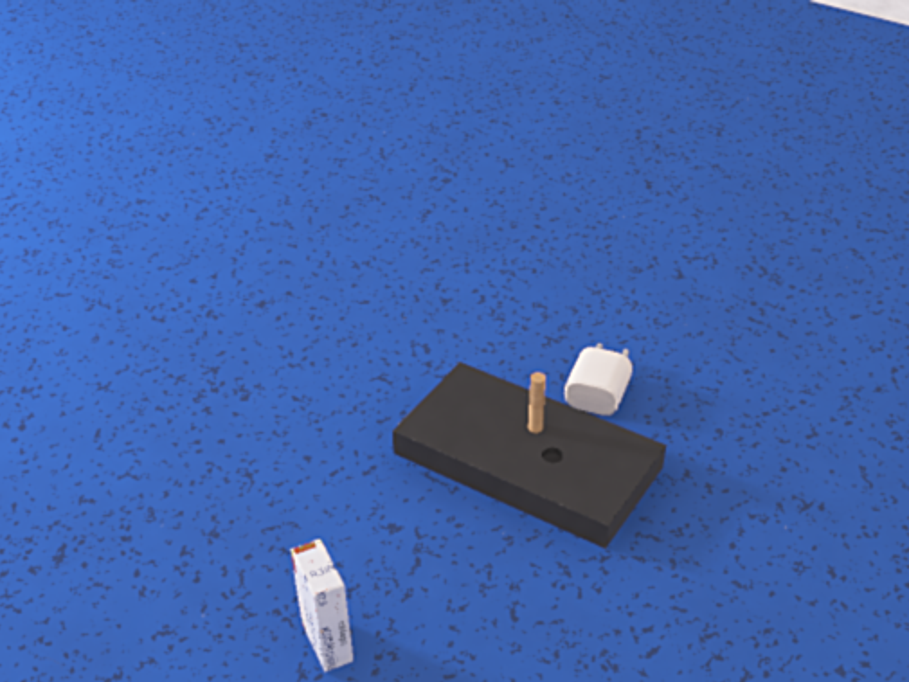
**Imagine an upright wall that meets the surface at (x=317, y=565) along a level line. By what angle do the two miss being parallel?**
About 90°

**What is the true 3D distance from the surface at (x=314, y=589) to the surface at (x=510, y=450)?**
About 18.6 centimetres

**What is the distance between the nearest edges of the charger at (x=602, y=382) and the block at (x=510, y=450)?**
About 1.8 centimetres

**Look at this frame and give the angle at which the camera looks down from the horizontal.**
About 39°

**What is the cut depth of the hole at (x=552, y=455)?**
About 0.5 centimetres

